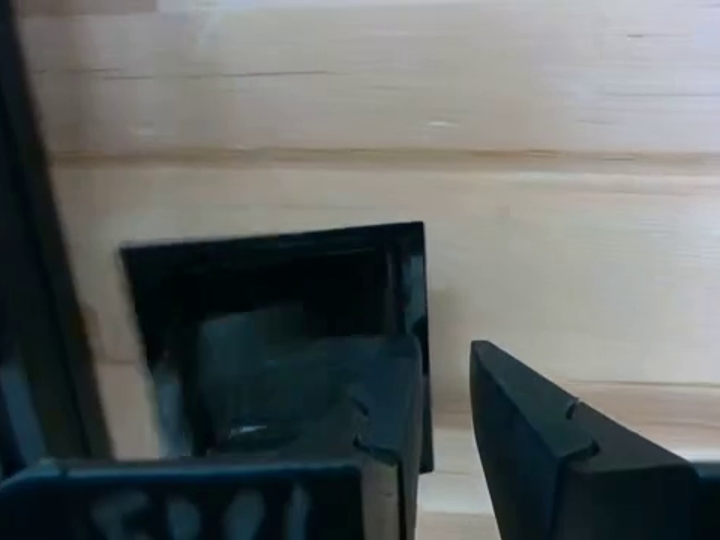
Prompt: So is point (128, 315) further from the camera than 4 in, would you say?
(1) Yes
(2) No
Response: (1) Yes

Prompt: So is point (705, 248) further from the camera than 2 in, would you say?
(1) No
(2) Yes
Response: (2) Yes

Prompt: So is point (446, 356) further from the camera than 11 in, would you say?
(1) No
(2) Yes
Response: (1) No

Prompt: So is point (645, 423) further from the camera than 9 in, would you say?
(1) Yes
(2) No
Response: (2) No

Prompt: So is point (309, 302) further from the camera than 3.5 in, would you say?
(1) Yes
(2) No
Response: (1) Yes

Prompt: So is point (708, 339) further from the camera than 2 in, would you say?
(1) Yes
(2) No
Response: (1) Yes

